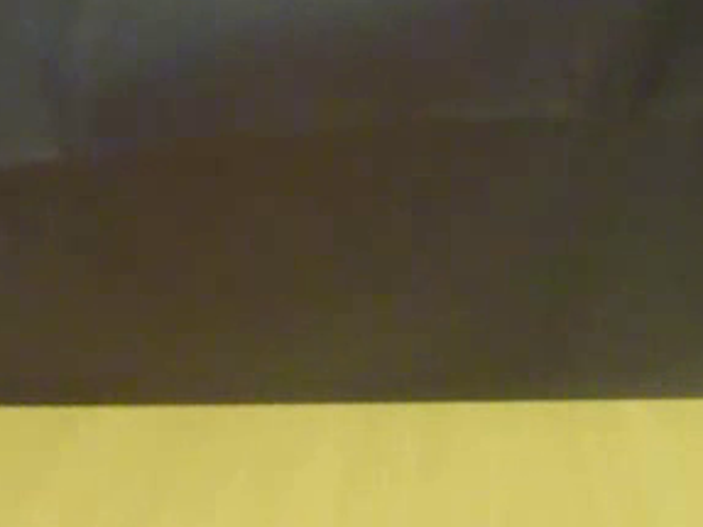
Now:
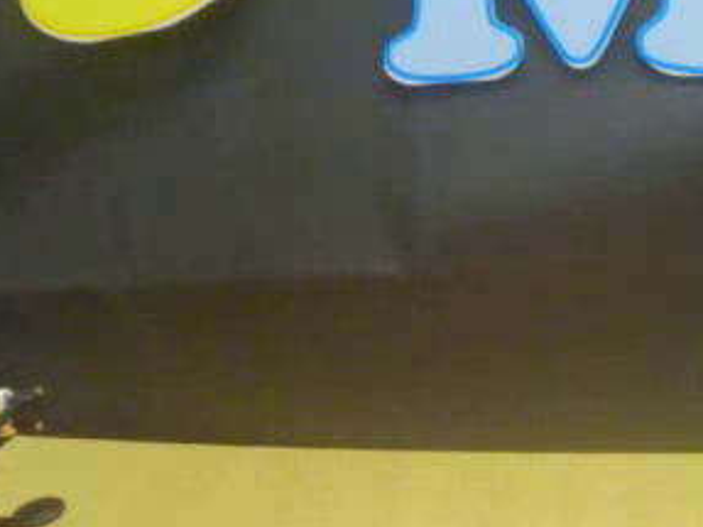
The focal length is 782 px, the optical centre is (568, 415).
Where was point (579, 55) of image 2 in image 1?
out of view
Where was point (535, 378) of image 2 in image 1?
[231, 304]
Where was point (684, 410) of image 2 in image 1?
[439, 343]
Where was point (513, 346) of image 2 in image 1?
[199, 260]
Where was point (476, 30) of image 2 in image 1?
out of view
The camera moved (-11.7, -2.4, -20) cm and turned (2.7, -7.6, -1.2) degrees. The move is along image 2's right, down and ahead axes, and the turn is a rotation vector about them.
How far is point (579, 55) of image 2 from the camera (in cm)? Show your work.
Match in image 1: out of view, so can't triangulate
Depth by eye ≈ 54.8 cm
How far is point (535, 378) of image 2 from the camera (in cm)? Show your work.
Match in image 1: (231, 304)
Lens distortion: too large to triangulate
Depth by eye ≈ 67.4 cm
